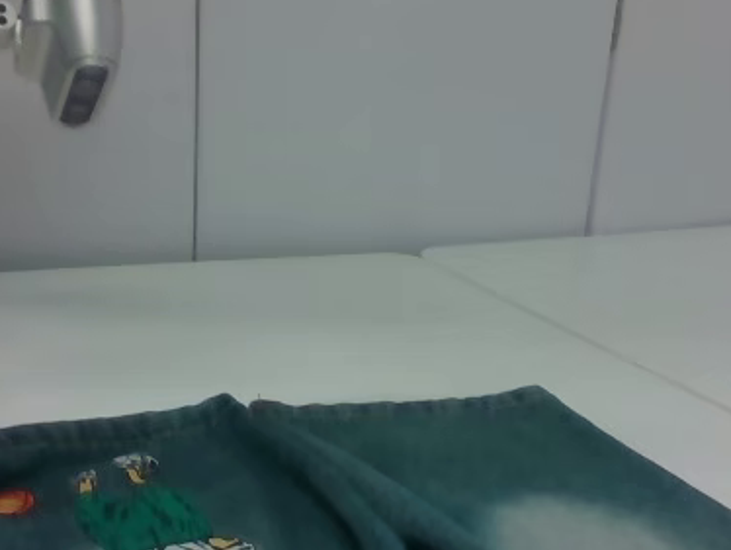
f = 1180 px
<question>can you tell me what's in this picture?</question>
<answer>a dark green piece of fabric with a colourful print lies on a white table in front of a grey panelled wall, with a silvery device poking in at the top left.</answer>
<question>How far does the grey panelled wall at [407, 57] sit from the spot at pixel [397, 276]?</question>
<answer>about 187 millimetres</answer>
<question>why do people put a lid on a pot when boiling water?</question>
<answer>a lid traps the heat so the water boils faster.</answer>
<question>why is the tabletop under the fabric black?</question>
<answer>the tabletop is actually white, not black.</answer>
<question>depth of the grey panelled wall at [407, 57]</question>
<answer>about 1007 millimetres</answer>
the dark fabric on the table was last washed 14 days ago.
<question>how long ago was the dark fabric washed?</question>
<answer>14 days ago</answer>
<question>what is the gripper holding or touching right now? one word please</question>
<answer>nothing</answer>
